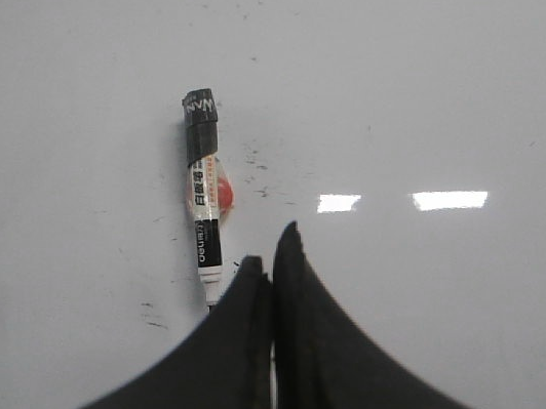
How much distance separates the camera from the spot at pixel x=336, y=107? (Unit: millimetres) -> Around 331 millimetres.
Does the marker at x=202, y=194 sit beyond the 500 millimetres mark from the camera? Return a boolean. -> False
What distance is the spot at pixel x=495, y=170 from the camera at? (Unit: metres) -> Around 0.327 metres.
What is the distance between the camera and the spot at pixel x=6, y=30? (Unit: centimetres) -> Around 33.5 centimetres.
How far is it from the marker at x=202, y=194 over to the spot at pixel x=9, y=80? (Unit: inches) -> Around 6.1 inches.
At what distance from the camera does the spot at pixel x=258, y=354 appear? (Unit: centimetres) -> Around 8.2 centimetres.
